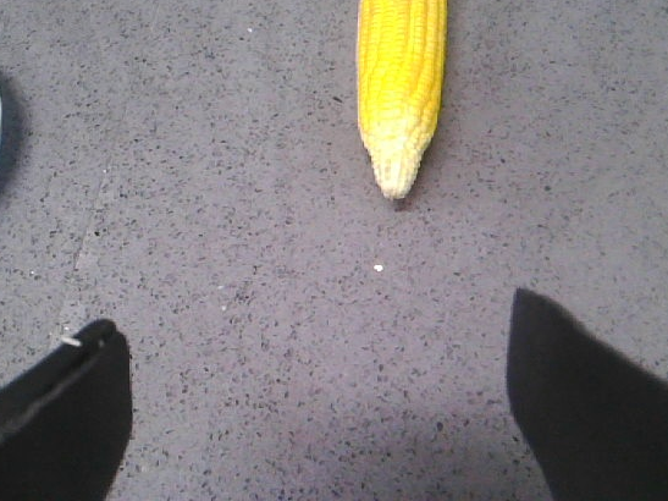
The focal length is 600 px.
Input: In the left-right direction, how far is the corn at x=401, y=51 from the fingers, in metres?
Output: right by 0.042 m
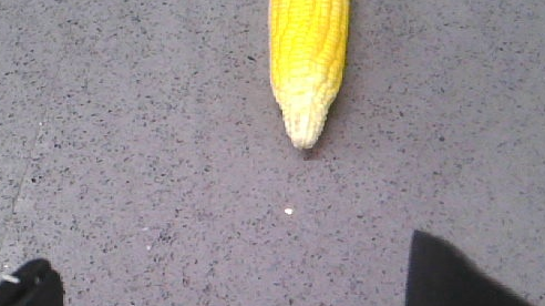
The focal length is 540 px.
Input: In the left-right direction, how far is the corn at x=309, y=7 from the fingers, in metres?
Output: right by 0.042 m
